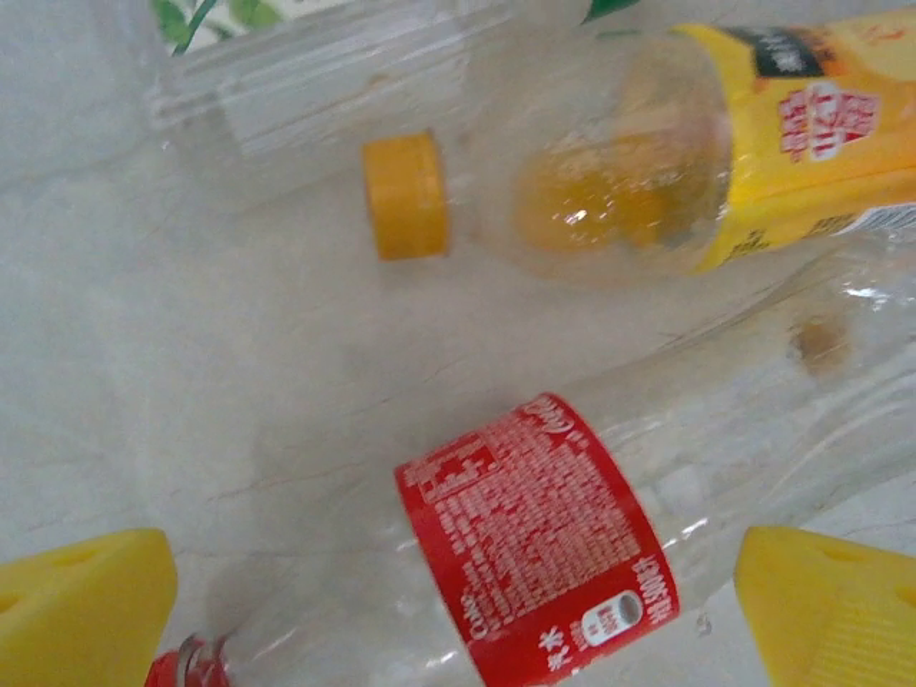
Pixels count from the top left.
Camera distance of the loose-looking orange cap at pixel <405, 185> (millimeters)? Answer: 132 millimeters
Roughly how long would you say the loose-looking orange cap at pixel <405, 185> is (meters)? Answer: 0.029 meters
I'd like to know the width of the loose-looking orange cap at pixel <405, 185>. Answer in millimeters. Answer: 19 millimeters
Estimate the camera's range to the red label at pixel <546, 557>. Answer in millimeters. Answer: 112 millimeters
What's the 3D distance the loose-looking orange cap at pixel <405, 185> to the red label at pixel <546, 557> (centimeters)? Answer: 8.8 centimeters
